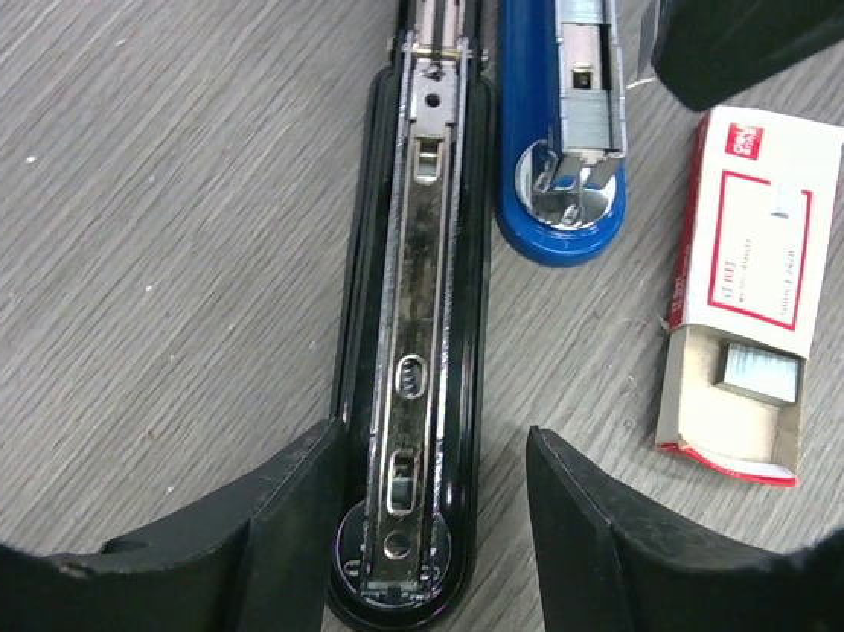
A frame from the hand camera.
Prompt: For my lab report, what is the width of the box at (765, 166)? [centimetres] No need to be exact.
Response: 4 cm

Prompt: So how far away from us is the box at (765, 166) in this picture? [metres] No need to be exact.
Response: 0.17 m

